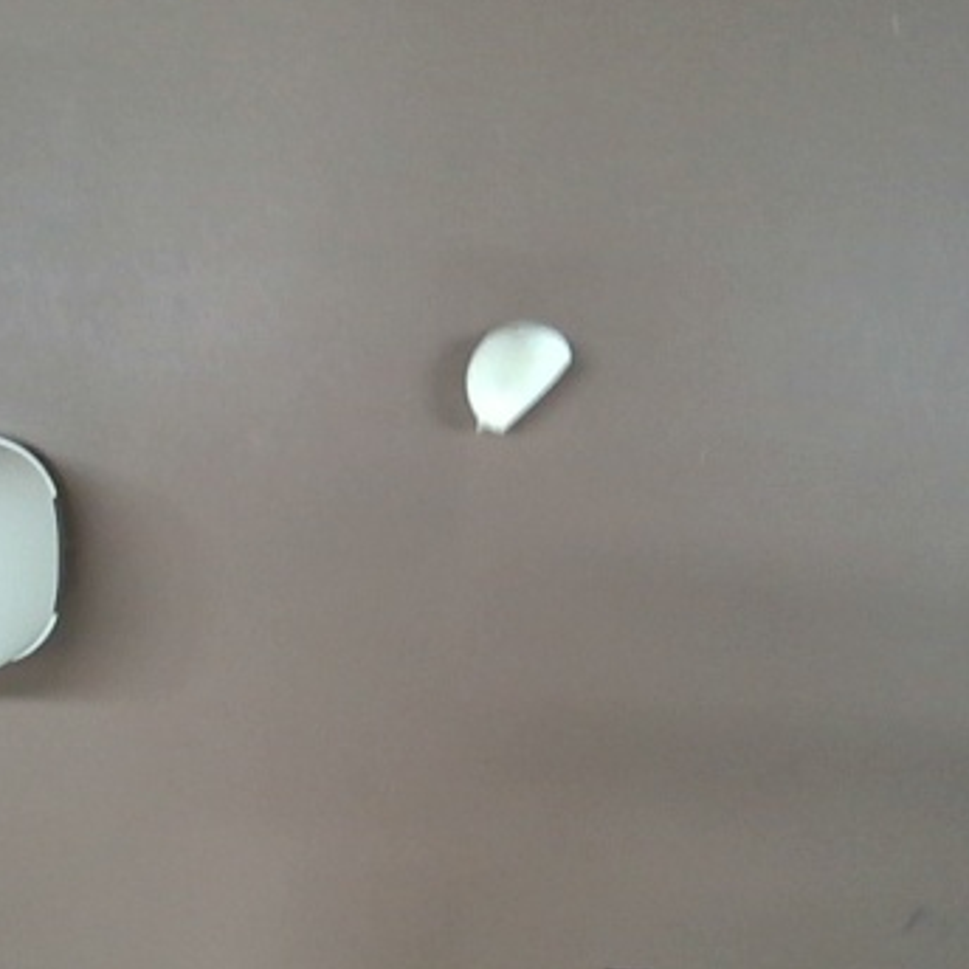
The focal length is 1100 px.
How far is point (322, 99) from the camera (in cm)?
59.9
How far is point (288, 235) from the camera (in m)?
0.614
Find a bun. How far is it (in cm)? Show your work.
Position in the image: (519, 378)
Endpoints: (470, 410), (554, 327)
Span in the image = √((554 − 470)² + (410 − 327)²) = 118 px
True span ≈ 6.5 cm
Distance = focal length × true span / span in the image = 1100 × 6.5 / 118 = 60.6 cm
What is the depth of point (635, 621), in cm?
64.4
